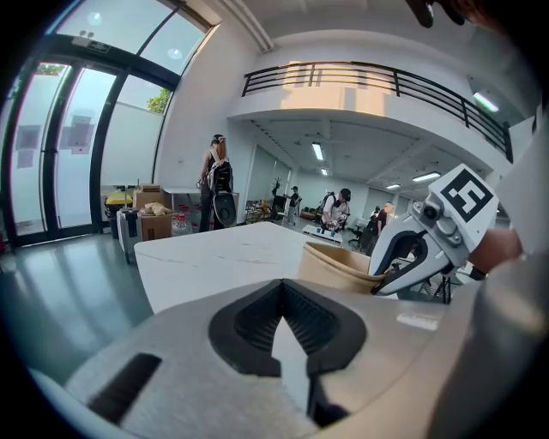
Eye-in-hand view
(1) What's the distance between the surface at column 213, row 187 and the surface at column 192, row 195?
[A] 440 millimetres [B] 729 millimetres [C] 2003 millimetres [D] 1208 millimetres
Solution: B
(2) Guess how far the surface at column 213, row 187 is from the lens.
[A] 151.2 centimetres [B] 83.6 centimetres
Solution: A
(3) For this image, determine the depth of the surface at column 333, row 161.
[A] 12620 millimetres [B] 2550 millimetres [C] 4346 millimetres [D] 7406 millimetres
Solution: C
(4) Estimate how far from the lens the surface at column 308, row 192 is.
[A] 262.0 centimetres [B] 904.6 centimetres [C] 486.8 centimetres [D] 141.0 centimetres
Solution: C
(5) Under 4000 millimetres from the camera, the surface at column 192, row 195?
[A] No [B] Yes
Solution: B
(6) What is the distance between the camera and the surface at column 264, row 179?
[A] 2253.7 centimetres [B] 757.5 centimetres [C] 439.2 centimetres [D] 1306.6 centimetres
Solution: C
